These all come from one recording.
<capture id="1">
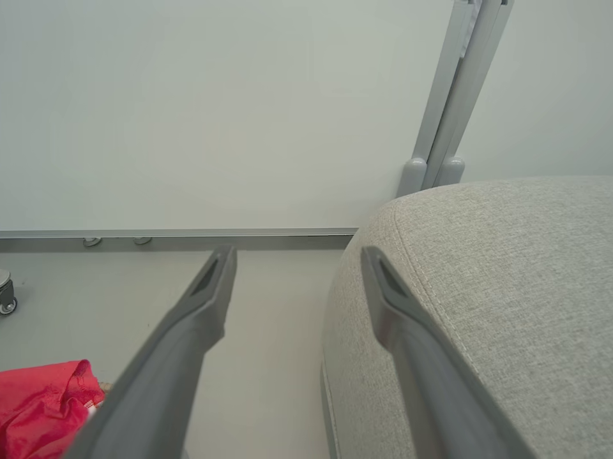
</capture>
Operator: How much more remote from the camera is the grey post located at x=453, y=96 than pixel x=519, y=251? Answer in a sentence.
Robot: Behind pixel x=519, y=251, at a greater camera distance, sits the grey post located at x=453, y=96, by 28.6 cm.
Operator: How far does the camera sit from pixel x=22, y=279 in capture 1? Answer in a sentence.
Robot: The camera is separated from pixel x=22, y=279 in capture 1 by 58.9 cm.
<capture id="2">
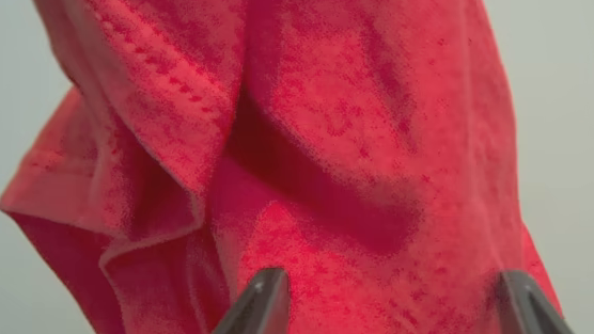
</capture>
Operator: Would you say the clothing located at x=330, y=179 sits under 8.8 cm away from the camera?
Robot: no
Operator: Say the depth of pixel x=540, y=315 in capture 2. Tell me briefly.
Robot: Pixel x=540, y=315 in capture 2 is at a depth of 8.7 cm.
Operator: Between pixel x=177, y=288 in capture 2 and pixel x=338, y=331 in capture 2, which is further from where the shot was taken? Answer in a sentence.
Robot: Of pixel x=338, y=331 in capture 2 and pixel x=177, y=288 in capture 2, the one with the larger depth is pixel x=177, y=288 in capture 2.
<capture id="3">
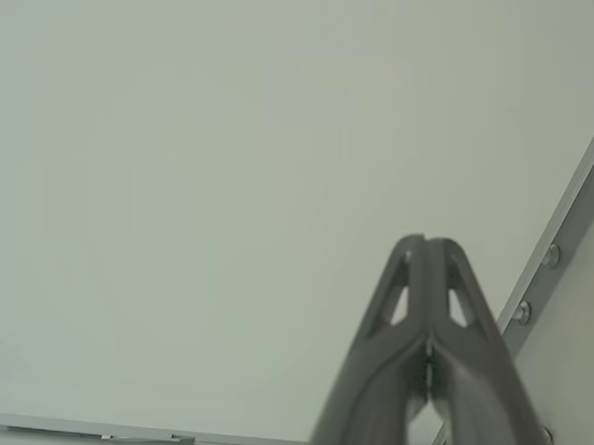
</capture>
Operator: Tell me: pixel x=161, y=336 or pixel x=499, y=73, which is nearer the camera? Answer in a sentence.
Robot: The nearer to the camera, of pixel x=161, y=336 and pixel x=499, y=73, is pixel x=499, y=73.
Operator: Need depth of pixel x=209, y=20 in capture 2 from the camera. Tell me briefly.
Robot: The camera depth at pixel x=209, y=20 in capture 2 is 10.5 cm.
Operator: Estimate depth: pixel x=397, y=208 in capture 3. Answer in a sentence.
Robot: Along the camera's viewing axis, pixel x=397, y=208 in capture 3 is 71.3 cm out.
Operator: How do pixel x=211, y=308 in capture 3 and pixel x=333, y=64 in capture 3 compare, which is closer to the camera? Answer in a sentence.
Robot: Comparing pixel x=211, y=308 in capture 3 with pixel x=333, y=64 in capture 3, the nearer to the camera is pixel x=333, y=64 in capture 3.
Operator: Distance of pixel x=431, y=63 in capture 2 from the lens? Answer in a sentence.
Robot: The distance between the lens and pixel x=431, y=63 in capture 2 is 10.5 cm.
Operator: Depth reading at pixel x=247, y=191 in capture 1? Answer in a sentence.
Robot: Pixel x=247, y=191 in capture 1 lies at roughly 57.3 cm from the camera.
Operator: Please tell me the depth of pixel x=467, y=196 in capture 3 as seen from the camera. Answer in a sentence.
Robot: Pixel x=467, y=196 in capture 3 has a depth from the camera of 70.3 cm.
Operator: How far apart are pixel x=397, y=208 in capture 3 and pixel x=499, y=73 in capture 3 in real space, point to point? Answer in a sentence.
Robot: The distance of pixel x=397, y=208 in capture 3 from pixel x=499, y=73 in capture 3 is about 21.1 cm.
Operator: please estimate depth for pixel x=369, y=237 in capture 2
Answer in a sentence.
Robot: The estimated depth of pixel x=369, y=237 in capture 2 from the camera is 11.1 cm.
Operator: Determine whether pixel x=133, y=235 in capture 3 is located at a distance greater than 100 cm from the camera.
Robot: no
